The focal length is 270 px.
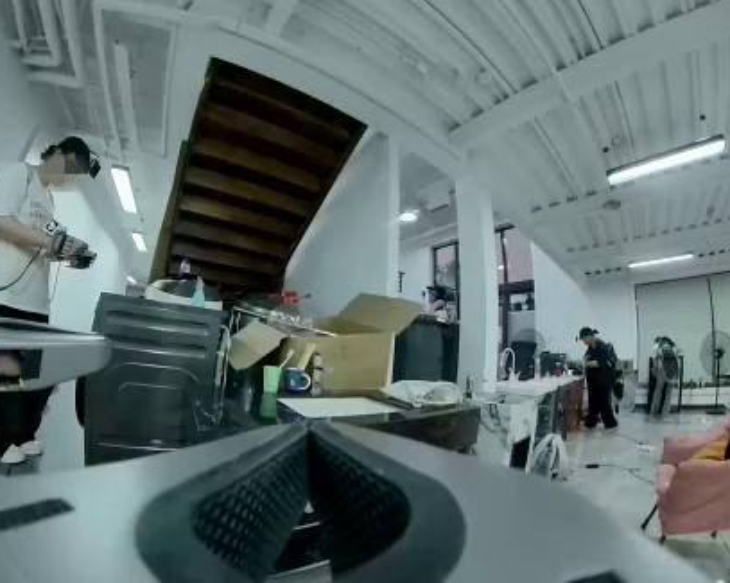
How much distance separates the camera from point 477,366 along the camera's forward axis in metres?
2.03

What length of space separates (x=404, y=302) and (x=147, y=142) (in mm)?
2668

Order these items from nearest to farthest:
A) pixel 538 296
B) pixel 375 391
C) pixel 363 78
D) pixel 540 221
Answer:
pixel 375 391 < pixel 363 78 < pixel 540 221 < pixel 538 296

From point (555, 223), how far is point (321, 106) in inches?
130.85

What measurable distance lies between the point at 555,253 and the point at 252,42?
15.593 ft

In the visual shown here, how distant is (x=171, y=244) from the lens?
2129mm

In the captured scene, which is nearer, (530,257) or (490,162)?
(490,162)

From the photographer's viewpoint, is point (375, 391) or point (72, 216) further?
point (72, 216)

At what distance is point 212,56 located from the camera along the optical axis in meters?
1.16

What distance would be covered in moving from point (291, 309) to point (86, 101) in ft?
7.51

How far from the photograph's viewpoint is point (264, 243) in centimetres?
261.3

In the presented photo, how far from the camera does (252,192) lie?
2123 millimetres

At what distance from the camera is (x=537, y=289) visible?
563.6 centimetres

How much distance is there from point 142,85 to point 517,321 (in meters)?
7.29

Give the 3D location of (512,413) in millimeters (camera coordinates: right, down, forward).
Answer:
(776, 619, 1298)

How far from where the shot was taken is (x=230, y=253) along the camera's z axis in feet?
8.41

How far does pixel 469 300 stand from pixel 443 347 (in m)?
0.44

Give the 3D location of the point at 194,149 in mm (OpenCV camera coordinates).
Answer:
(-1248, -1092, 1635)

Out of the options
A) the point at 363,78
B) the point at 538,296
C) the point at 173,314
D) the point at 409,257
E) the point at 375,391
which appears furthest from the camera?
the point at 409,257

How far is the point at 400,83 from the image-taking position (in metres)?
1.73

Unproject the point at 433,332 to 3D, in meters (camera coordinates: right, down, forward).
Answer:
(0.523, 0.313, 2.078)

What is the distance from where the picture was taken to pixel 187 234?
6.944 feet

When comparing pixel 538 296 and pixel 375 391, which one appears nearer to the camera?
pixel 375 391
